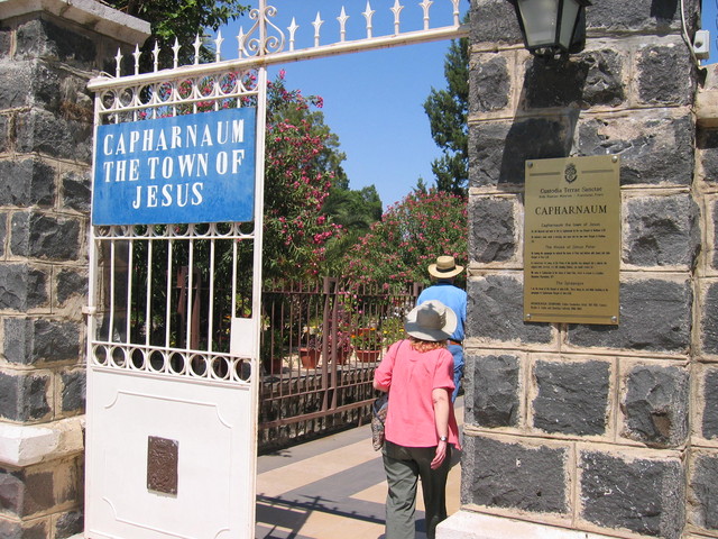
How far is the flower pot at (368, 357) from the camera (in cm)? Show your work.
Opposite edges: (356, 356), (379, 356)
Actual span ≈ 29.0 cm
Span in the image = 379 − 356 = 23 px
Focal length ≈ 730 px
Depth = focal length × actual span ÷ span in the image = 730 × 29.0 ÷ 23 = 920.4 cm
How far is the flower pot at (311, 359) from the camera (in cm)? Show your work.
Opposite edges: (309, 347), (309, 369)
Actual span ≈ 26.2 cm
Span in the image = 369 − 347 = 22 px
Depth = focal length × actual span ÷ span in the image = 730 × 26.2 ÷ 22 = 869.4 cm
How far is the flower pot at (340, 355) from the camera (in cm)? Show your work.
Opposite edges: (328, 354), (352, 354)
Actual span ≈ 28.0 cm
Span in the image = 352 − 328 = 24 px
Depth = focal length × actual span ÷ span in the image = 730 × 28.0 ÷ 24 = 851.7 cm
